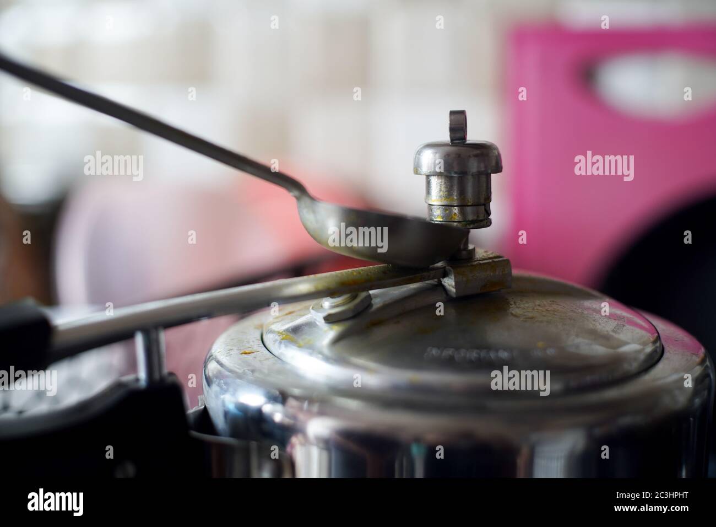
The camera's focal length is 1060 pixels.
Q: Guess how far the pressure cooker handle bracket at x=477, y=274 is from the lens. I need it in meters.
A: approx. 0.380 meters
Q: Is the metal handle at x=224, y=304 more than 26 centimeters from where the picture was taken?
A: yep
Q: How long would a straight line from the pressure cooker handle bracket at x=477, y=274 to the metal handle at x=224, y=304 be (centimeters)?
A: approx. 9.5 centimeters
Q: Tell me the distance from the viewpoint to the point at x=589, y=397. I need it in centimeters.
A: approx. 33.0 centimeters
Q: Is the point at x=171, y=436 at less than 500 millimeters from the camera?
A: yep
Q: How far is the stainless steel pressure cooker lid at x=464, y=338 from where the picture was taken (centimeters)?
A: approx. 34.9 centimeters
